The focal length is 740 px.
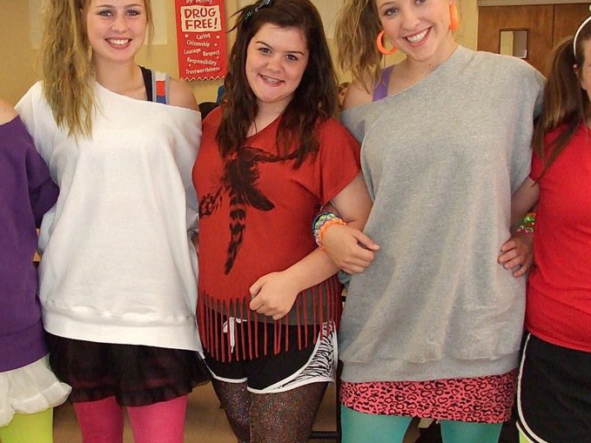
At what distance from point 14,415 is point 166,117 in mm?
772

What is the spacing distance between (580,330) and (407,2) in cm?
73

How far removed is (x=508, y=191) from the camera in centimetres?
158

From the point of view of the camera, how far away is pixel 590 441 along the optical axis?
152 centimetres

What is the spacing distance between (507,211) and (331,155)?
1.24 feet

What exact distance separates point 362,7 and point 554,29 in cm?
633

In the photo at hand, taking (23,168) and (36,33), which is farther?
(36,33)

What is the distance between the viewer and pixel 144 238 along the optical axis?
1649 millimetres

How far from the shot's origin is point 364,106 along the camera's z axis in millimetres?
1647

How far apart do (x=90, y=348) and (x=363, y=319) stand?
0.63 metres

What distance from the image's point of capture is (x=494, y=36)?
24.7 feet

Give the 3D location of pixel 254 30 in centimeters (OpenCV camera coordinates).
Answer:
(-9, -42, 166)

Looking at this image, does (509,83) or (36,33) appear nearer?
(509,83)

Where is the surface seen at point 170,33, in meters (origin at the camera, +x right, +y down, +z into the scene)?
(-1.25, -1.86, 7.33)

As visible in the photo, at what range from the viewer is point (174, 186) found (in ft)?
5.52

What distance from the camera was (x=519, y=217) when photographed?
1655 millimetres

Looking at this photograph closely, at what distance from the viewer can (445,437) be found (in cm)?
172

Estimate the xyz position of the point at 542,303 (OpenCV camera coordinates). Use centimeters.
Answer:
(49, 17, 155)

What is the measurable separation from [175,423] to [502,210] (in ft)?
2.92

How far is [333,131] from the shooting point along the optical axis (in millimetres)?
1613
